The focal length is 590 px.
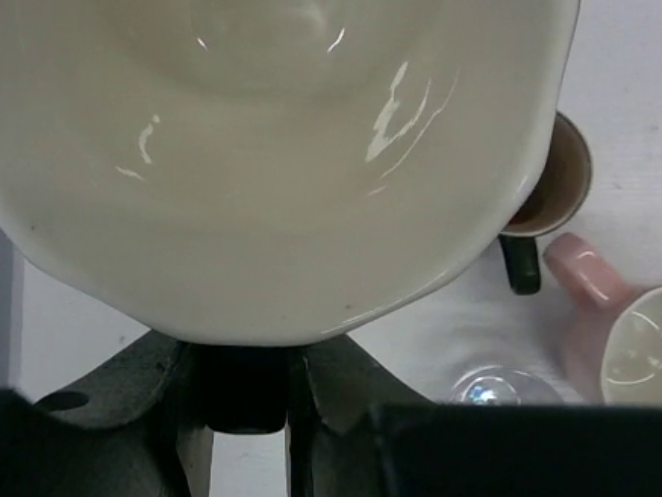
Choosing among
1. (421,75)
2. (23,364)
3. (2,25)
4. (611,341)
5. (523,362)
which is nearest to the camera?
(2,25)

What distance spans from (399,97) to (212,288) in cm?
4.6

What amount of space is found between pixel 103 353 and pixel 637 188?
365 millimetres

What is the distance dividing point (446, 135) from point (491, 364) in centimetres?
30.6

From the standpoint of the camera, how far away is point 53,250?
0.08 meters

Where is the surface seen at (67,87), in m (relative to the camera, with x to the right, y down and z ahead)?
(-0.042, -0.026, 0.090)

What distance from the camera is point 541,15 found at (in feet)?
0.26

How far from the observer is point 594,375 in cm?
27.1

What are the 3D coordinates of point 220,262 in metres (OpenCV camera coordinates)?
(-0.018, 0.002, 0.094)

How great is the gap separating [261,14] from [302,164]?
33 mm

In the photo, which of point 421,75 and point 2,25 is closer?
point 2,25

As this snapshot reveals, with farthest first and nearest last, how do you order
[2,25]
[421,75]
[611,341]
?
[611,341] → [421,75] → [2,25]

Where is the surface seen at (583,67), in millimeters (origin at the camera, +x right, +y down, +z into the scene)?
(157, -113, 372)

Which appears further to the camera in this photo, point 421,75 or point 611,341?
point 611,341

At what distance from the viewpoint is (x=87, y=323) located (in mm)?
413

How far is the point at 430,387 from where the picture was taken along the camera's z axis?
382 mm

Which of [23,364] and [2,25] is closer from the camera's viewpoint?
[2,25]

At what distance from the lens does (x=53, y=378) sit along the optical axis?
0.42 meters

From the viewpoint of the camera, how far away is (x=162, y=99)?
0.11 meters

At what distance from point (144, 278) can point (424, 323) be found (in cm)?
31.0

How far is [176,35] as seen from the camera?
0.11m

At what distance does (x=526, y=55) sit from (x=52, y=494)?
0.08m

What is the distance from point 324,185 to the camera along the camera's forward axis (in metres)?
0.10
